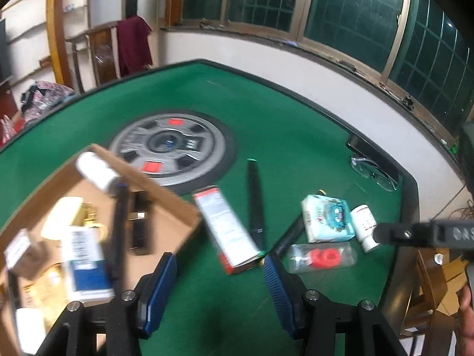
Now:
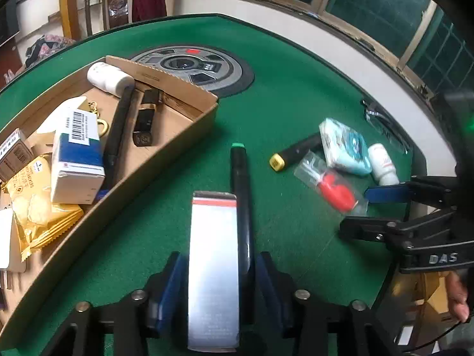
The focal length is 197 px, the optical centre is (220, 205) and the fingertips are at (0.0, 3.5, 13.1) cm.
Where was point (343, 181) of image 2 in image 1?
[327, 247]
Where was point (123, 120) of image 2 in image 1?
[118, 226]
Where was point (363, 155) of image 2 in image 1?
[346, 222]
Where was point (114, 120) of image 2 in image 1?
[110, 228]
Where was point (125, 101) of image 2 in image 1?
[117, 206]
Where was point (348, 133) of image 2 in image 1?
[331, 205]
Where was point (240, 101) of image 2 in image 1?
[225, 186]
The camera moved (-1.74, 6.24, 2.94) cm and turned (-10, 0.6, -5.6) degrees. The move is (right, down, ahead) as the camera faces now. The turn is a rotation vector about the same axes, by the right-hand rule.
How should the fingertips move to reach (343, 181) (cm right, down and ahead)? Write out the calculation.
Match in image 1: (327, 247)
Lens distortion: too large to triangulate
Depth ≈ 17.3 cm
Right of the camera ≈ 12.7 cm
Down from the camera ≈ -2.5 cm
Offset = (right, down, depth) - fingertips = (12.7, -2.5, 17.3) - (0.0, 3.5, 13.1) = (12.7, -6.0, 4.2) cm
If I closed now, would that point be between the fingertips? no
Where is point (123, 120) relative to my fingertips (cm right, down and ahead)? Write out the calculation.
Match in image 1: (118, 226)
Lens distortion: too large to triangulate
Depth ≈ 15.5 cm
Right of the camera ≈ -9.0 cm
Down from the camera ≈ -7.9 cm
Offset = (right, down, depth) - fingertips = (-9.0, -7.9, 15.5) - (0.0, 3.5, 13.1) = (-9.0, -11.4, 2.4) cm
If I closed now, would that point be between the fingertips? no
